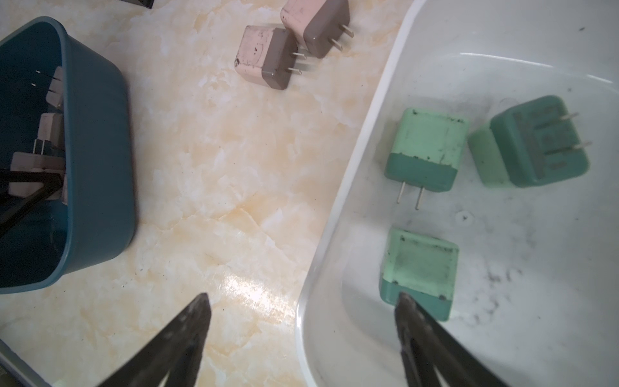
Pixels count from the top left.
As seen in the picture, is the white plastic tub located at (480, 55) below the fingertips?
No
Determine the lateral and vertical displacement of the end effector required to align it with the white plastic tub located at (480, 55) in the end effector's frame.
132 mm to the right; 100 mm up
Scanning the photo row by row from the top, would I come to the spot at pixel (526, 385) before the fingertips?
No
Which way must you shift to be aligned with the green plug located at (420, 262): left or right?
Right
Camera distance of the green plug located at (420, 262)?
140 mm
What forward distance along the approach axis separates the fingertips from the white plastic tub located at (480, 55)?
127 mm
